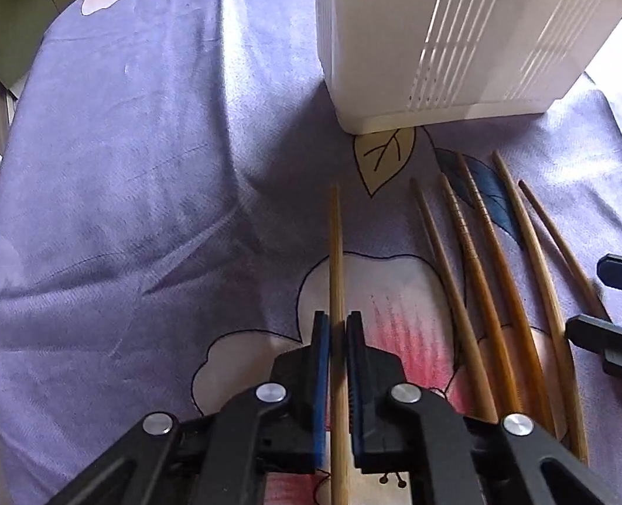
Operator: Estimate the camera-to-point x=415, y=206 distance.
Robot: 0.156 meters
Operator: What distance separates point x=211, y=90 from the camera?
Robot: 0.181 meters
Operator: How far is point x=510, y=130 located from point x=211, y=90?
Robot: 0.167 meters
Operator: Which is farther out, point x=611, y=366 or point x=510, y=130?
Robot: Point x=510, y=130
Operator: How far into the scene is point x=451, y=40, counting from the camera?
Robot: 0.109 meters
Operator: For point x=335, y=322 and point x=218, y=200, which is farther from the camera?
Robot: Point x=218, y=200
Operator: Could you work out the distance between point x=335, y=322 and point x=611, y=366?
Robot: 0.114 meters
